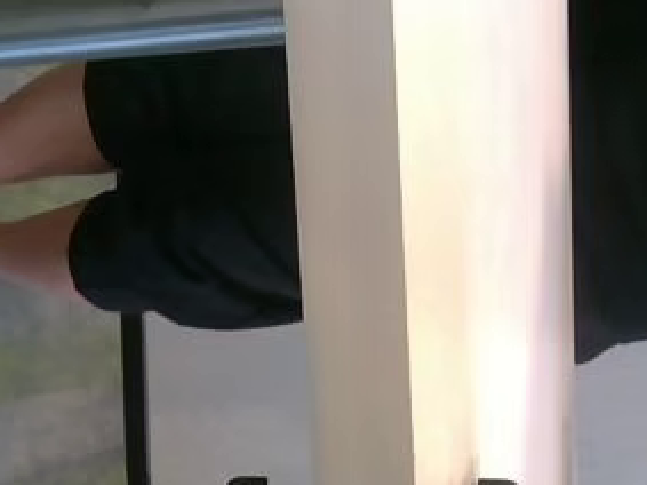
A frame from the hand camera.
Q1. Distance of point x=254, y=342 from the lens? (in metres) Answer in a sentence.
A1. It's roughly 1.42 m from the lens.

Q2. Tell me the distance from the viewpoint to point x=636, y=14. (in metres) Answer in a sentence.
A2. It's 0.60 m away.

Q3. Which one is more in the foreground, point x=40, y=207 or point x=268, y=250? Answer in a sentence.
A3. Point x=268, y=250 is in front.

Q4. For this image, determine the depth of point x=156, y=342. (in metres) Tell me briefly.
A4. Roughly 1.49 m.

Q5. Work out which of point x=200, y=442 and point x=579, y=145 is closer to the camera. Answer in a sentence.
A5. That's point x=579, y=145.

